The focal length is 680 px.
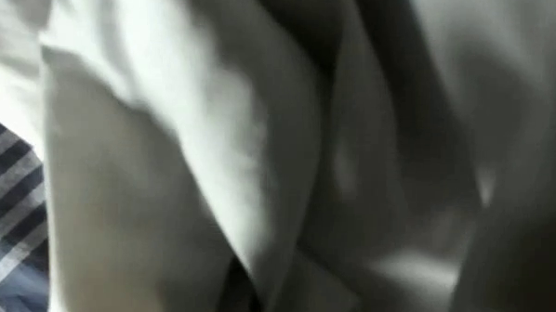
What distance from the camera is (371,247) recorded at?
14.1 cm

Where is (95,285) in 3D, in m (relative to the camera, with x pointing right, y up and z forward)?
(-0.038, -0.027, 0.143)

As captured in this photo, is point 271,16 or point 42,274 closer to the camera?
point 271,16

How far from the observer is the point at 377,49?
13.8 cm

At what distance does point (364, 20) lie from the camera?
138 mm

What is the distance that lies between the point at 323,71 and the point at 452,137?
0.096 ft

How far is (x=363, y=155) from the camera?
0.445 feet

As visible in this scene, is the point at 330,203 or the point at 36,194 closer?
the point at 330,203

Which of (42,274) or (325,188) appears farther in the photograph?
(42,274)

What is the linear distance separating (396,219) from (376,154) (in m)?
0.015

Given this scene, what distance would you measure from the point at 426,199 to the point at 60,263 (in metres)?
0.077

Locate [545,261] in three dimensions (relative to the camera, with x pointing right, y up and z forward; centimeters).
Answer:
(4.6, -1.8, 11.5)

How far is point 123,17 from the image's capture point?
0.137 m

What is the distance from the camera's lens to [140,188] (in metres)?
0.144

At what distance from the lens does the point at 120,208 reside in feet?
0.472

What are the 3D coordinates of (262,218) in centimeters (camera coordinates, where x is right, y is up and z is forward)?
(-0.3, -1.2, 13.2)

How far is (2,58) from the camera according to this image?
0.574 ft

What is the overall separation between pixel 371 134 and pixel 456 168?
0.72 inches

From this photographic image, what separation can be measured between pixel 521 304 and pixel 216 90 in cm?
6.8

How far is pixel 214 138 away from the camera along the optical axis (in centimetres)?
13.2
